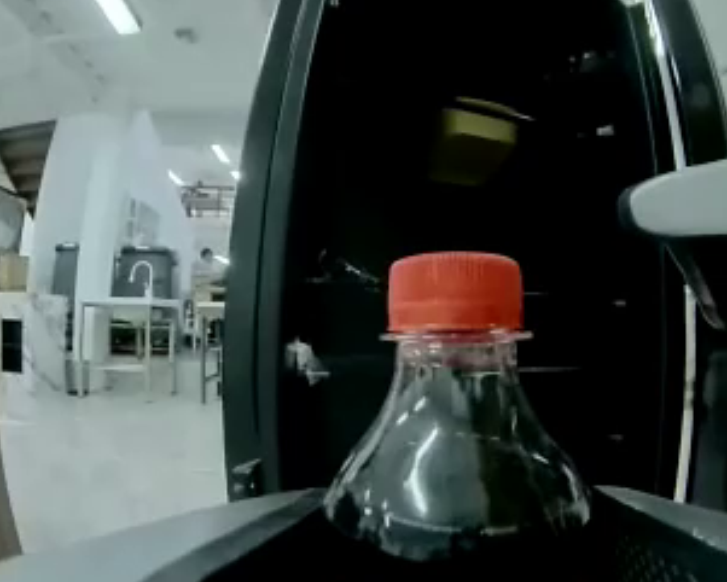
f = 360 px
Report the depth value at the spot at pixel 467,319. approximately 0.3 feet
please estimate depth for the spot at pixel 249,66 approximately 10.5 feet
The spot at pixel 245,18 is how far from the camera? approximately 8.5 feet
Checking: how far is the spot at pixel 443,269 from my camera right now? approximately 0.3 feet
What is the distance between the spot at pixel 249,66 and the spot at pixel 245,18, measured point to point? approximately 2.0 feet
